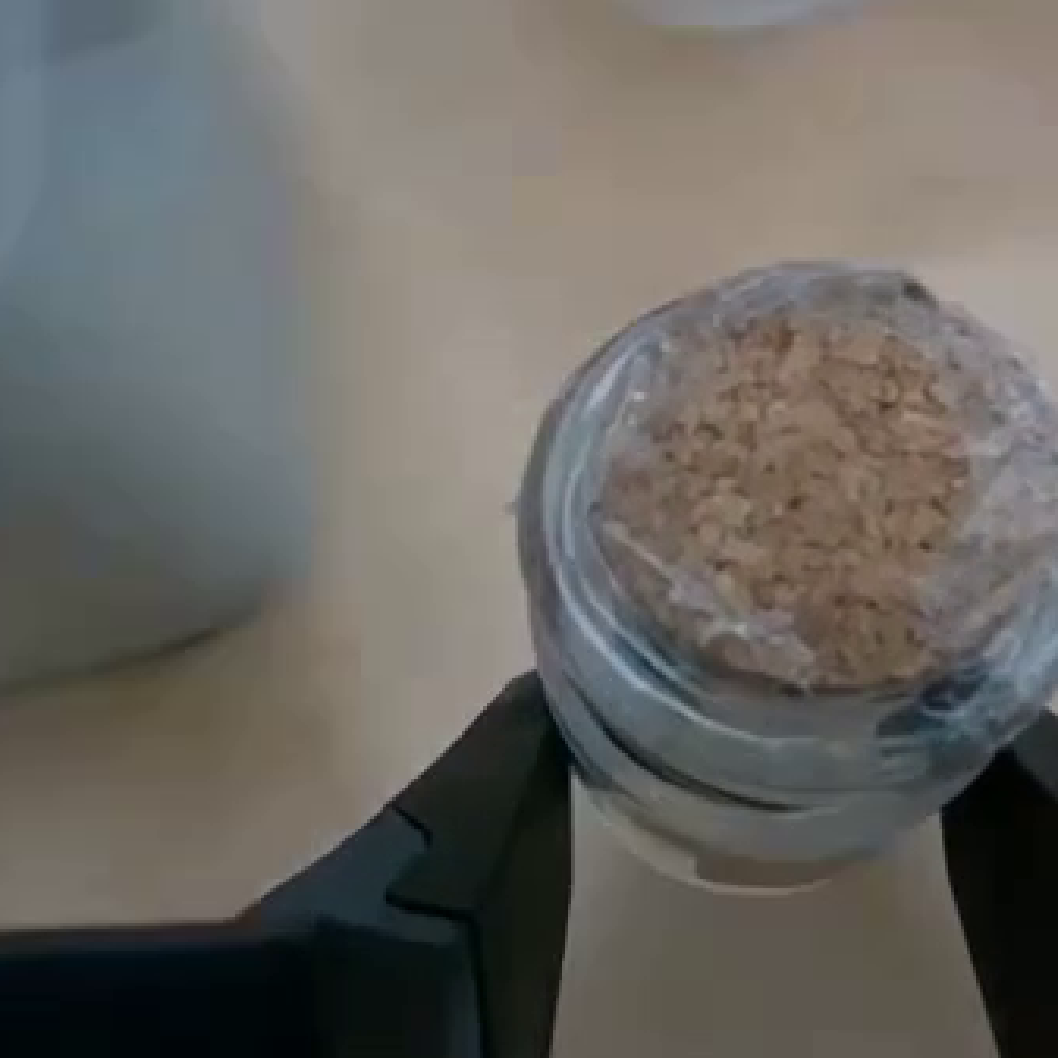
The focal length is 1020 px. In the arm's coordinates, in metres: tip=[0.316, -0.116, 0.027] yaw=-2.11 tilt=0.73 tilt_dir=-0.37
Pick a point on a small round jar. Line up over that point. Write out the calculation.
Small round jar: pixel (805, 572)
Spot straight below the gripper: (769, 716)
Offset right in the image ≈ 0.005 m
Offset up in the image ≈ 0.001 m
Image right, in the arm's axes = (cos(yaw), sin(yaw)) = (cos(-2.11), sin(-2.11)) = (-0.513, -0.858)
Image up, in the arm's axes = (-sin(yaw), cos(yaw)) = (0.858, -0.513)
Move = offset right × image right + offset up × image up = 0.005 × (-0.513, -0.858) + 0.001 × (0.858, -0.513) = (-0.002, -0.005) m
Target = tip + move = (0.316, -0.116) + (-0.002, -0.005) = (0.314, -0.121) m
Distance to move = √((-0.002)² + (-0.005)²) = 0.005 m
Lined up before the move (within 0.02 m)? 0.005 < 0.02, so yes
